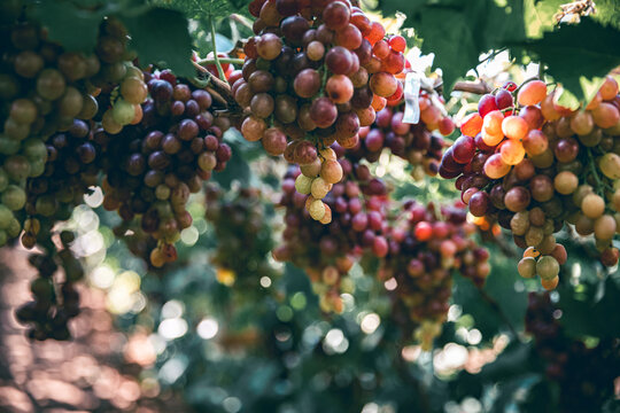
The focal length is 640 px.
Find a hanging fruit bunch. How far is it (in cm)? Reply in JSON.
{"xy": [428, 265], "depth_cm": 98.7}
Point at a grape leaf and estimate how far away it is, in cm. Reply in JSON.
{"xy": [161, 39], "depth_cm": 60.0}
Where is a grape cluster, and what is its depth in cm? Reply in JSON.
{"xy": [164, 160], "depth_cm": 69.8}
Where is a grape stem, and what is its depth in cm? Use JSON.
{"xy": [215, 51], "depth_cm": 71.8}
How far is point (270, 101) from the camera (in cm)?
59.9
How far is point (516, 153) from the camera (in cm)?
58.4
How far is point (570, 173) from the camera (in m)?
0.57
